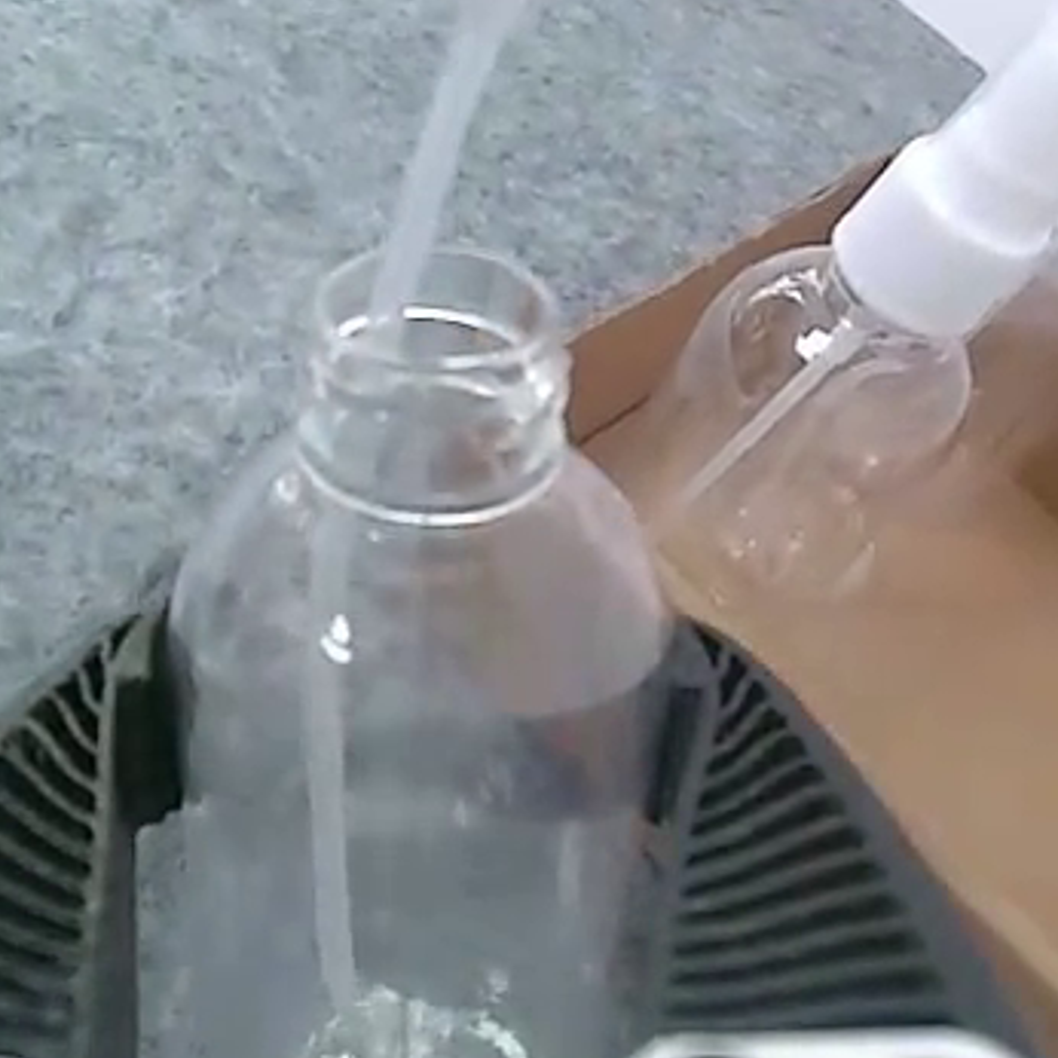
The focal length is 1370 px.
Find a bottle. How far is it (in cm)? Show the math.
Location: (420, 735)
Edge pixels: (182, 680), (656, 673)
Size in the image = √((656 - 182)² + (680 - 673)²) = 474 px
Physical size ≈ 4.1 cm
Distance = focal length · physical size / size in the image = 1370 · 4.1 / 474 = 11.9 cm
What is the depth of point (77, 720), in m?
0.109
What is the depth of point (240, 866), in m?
0.127
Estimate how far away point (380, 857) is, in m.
0.122
